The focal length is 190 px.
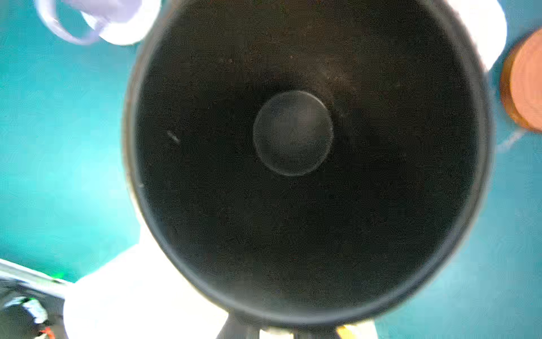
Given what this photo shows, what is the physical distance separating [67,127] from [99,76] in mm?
85

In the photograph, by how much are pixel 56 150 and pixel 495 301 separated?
2.009 ft

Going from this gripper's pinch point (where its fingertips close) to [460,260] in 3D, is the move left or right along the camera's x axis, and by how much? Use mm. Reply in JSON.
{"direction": "right", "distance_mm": 232}

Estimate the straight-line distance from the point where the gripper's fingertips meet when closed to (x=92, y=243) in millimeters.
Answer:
333

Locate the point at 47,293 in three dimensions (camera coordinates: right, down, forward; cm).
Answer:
(-33.4, 19.1, 28.3)

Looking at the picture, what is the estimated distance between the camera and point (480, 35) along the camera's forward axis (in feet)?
0.674

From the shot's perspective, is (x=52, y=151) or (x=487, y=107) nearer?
(x=487, y=107)

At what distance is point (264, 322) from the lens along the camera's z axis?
0.045 metres

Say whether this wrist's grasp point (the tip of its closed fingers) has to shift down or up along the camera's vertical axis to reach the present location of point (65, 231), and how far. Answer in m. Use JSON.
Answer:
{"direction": "down", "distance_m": 0.056}

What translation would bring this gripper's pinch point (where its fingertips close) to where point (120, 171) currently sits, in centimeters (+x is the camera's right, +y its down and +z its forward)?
(-21.2, -3.0, 17.4)

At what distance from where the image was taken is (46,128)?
0.275m

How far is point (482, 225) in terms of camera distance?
0.227 meters

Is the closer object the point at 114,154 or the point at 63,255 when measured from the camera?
the point at 114,154

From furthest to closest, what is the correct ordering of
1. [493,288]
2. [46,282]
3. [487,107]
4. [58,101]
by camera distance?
1. [46,282]
2. [58,101]
3. [493,288]
4. [487,107]

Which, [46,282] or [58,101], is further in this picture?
[46,282]

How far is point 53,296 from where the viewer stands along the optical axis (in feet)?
0.925

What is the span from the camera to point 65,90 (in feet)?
0.874

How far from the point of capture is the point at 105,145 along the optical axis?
0.267 meters

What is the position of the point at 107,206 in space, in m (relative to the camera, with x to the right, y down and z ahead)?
(-0.238, 0.068, 0.274)

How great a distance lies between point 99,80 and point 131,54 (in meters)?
0.060

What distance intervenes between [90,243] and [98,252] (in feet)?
0.060

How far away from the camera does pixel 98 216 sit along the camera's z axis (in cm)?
27.7

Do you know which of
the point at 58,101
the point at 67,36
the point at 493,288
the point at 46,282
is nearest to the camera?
the point at 67,36

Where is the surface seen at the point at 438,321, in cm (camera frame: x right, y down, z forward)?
(21.0, 19.6, 24.1)

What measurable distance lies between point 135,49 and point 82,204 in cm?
22.4

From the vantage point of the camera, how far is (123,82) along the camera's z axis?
0.257 m

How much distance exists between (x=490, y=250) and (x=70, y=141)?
1.863 ft
